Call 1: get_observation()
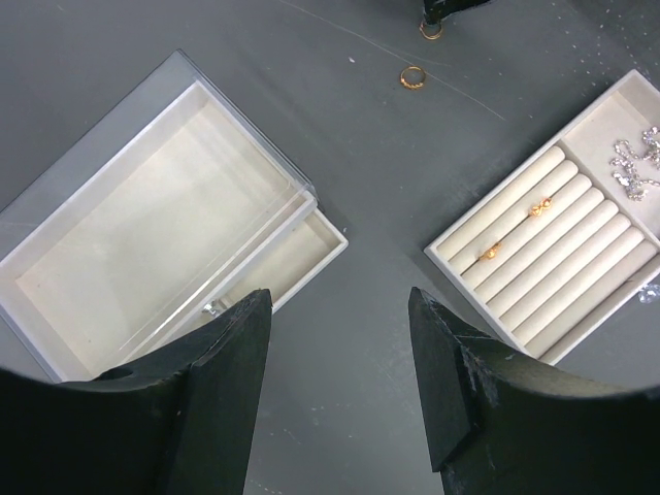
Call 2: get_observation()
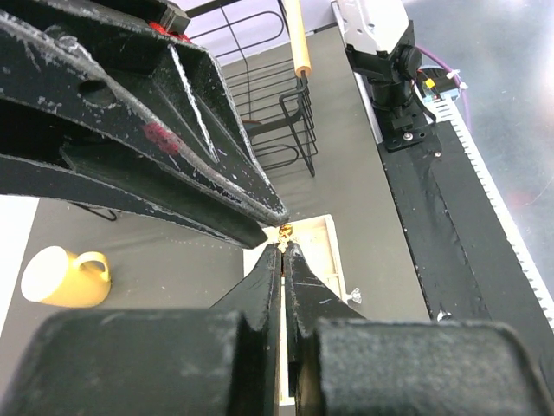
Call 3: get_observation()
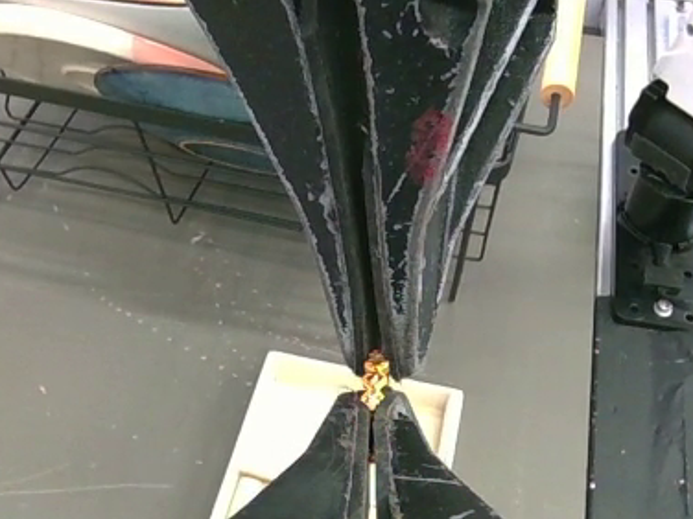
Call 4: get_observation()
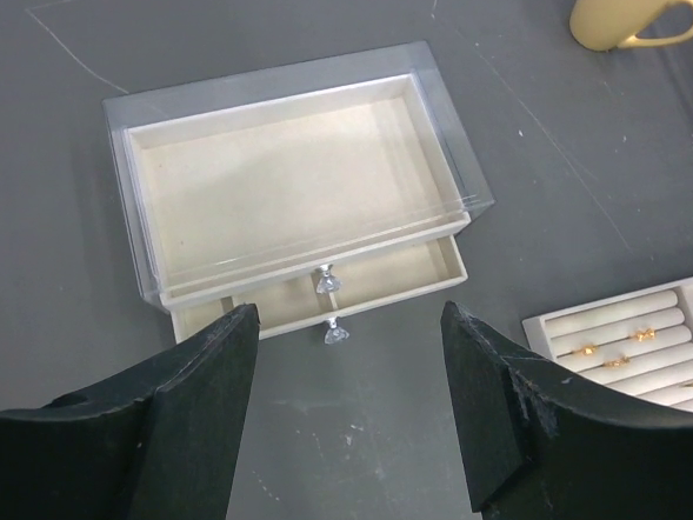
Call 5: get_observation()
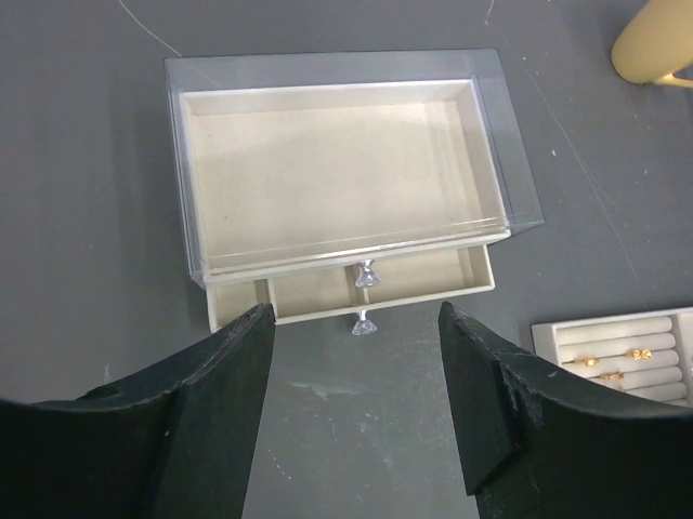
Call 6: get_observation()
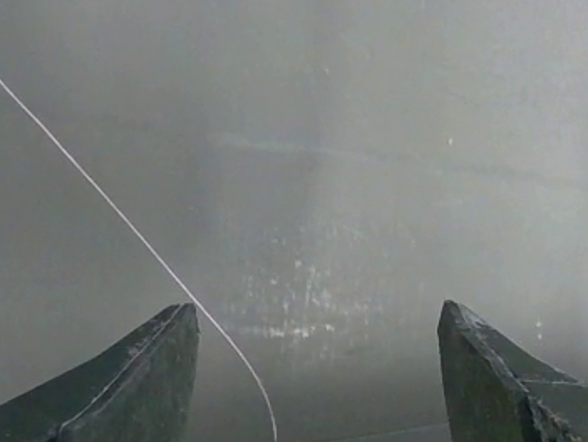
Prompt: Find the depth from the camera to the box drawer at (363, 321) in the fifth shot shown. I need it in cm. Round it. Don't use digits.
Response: thirty-three centimetres

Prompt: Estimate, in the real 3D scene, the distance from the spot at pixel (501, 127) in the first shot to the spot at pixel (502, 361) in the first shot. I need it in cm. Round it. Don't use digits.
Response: thirty-three centimetres

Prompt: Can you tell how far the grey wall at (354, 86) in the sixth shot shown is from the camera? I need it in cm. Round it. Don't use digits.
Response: twenty-one centimetres

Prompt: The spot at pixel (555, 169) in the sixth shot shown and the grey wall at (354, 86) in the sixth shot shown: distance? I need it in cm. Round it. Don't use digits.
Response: nine centimetres

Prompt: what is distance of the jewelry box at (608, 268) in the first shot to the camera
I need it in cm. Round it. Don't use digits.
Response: thirty-three centimetres

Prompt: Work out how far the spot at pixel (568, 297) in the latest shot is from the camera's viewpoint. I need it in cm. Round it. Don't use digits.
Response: twenty-six centimetres

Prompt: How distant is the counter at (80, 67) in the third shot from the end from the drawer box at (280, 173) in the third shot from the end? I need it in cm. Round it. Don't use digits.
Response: twenty-two centimetres

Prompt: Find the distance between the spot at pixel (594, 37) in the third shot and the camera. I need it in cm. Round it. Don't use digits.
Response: seventy-three centimetres

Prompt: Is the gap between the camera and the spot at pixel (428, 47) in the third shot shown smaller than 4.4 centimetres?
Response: no

